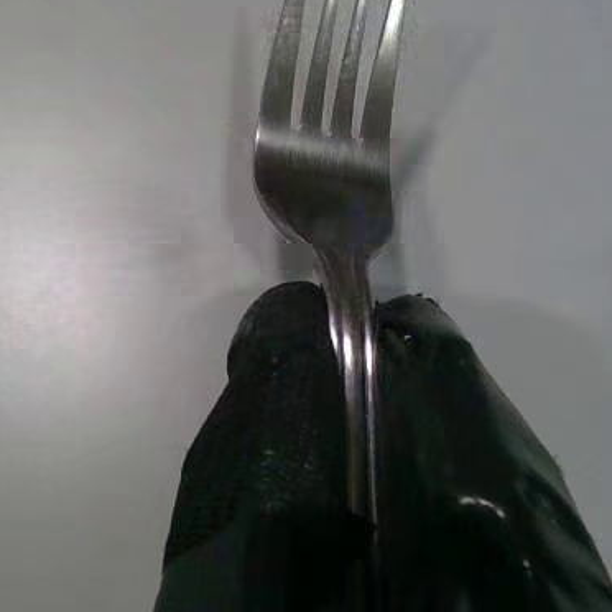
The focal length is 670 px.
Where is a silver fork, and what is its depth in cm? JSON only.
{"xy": [324, 188], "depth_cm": 10.8}
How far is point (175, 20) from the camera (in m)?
0.14
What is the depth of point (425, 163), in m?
0.13
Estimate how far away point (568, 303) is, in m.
0.12
